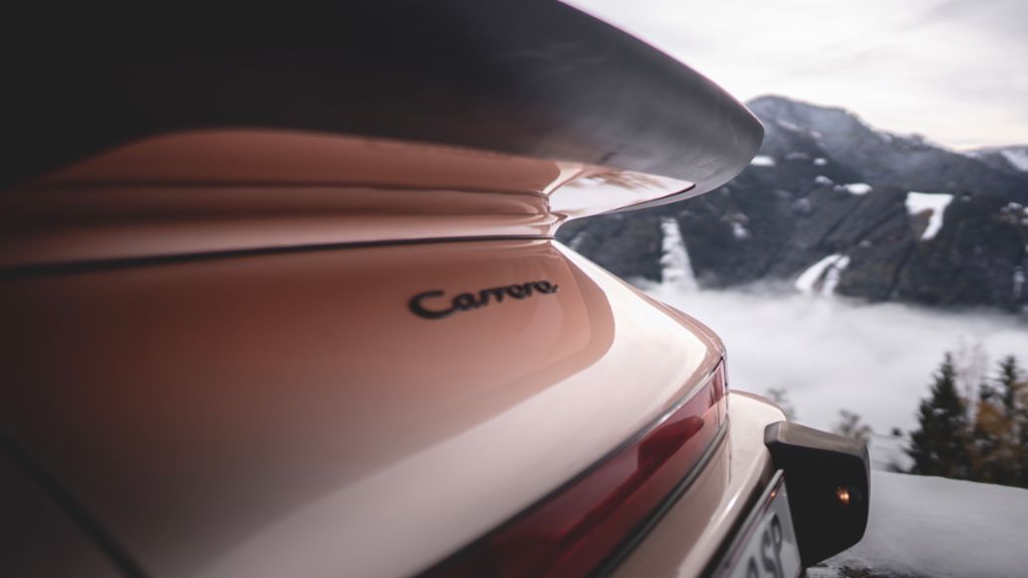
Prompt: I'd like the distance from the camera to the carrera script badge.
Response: It's 66.5 centimetres away.

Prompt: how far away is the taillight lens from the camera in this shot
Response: That's 65.3 centimetres.

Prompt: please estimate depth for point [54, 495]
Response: The camera is 61.3 centimetres from point [54, 495].

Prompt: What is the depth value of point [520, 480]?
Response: Close to 63.9 centimetres.

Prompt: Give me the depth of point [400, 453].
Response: Looks like 63.1 centimetres.

